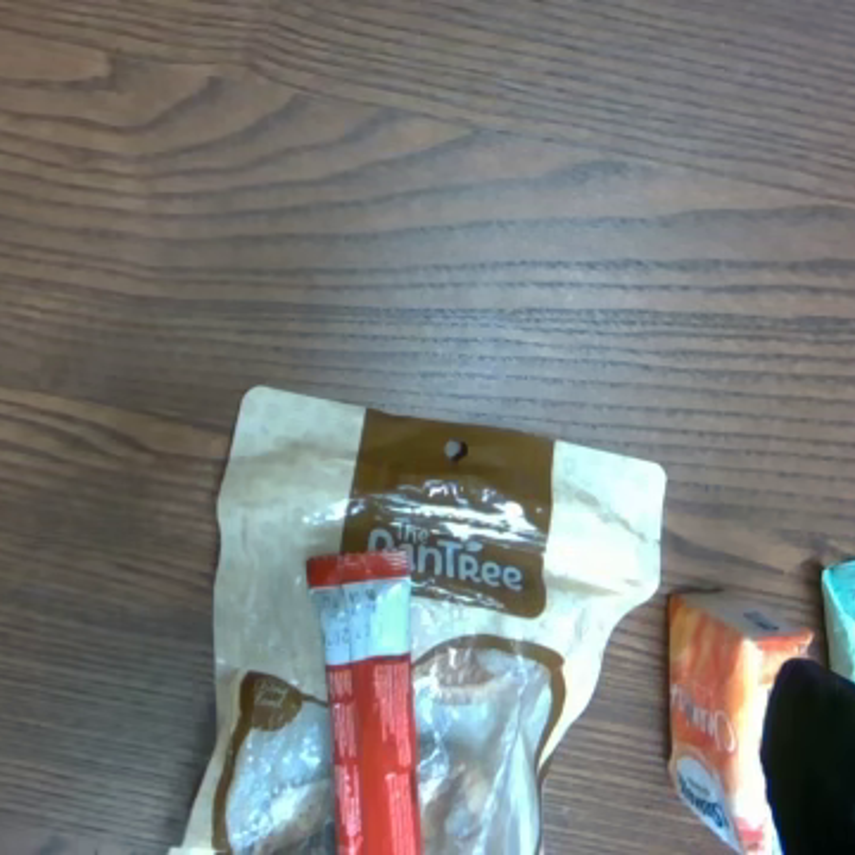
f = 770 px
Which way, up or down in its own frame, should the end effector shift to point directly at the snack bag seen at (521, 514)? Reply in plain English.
To aim directly at the snack bag seen at (521, 514), the end effector must shift, in its own frame, down.
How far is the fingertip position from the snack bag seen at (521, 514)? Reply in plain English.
About 0.180 m from the snack bag seen at (521, 514).
